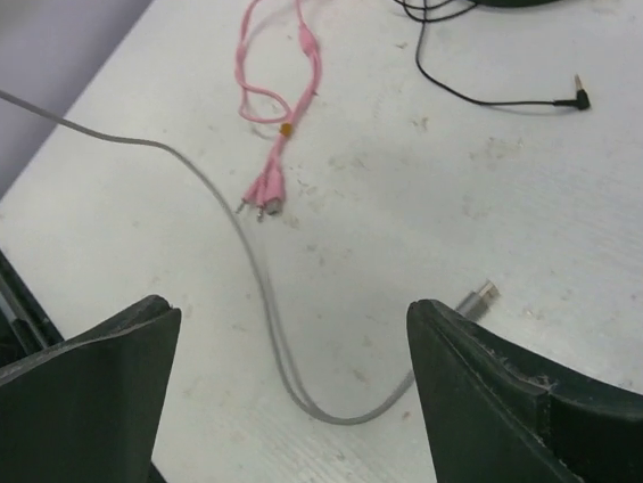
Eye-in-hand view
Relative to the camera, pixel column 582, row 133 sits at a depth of 34.8 centimeters.
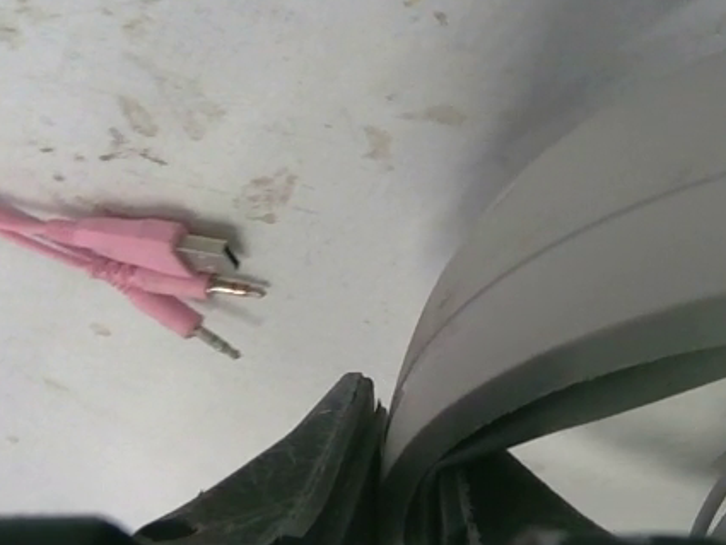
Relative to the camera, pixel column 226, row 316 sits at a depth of 22.1 centimeters.
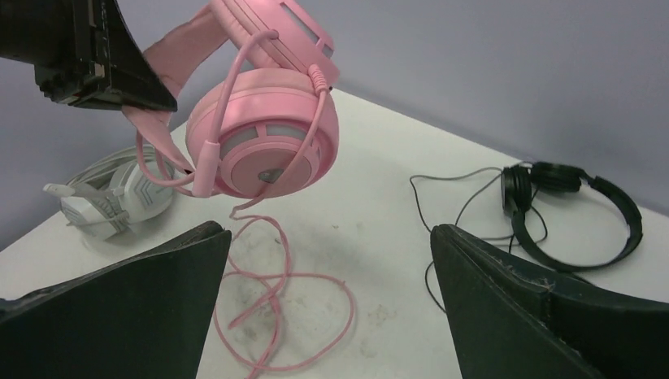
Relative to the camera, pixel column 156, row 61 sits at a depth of 33.8 centimeters.
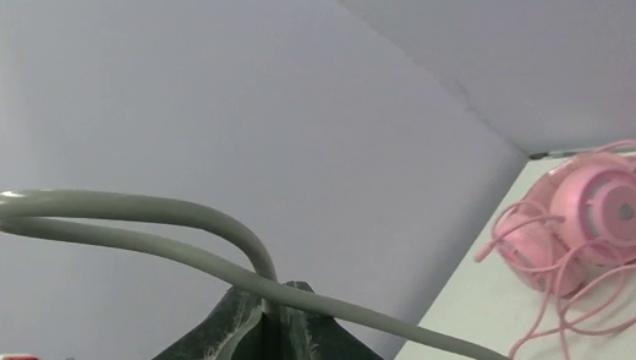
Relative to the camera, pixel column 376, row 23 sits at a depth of 83.5 centimeters.
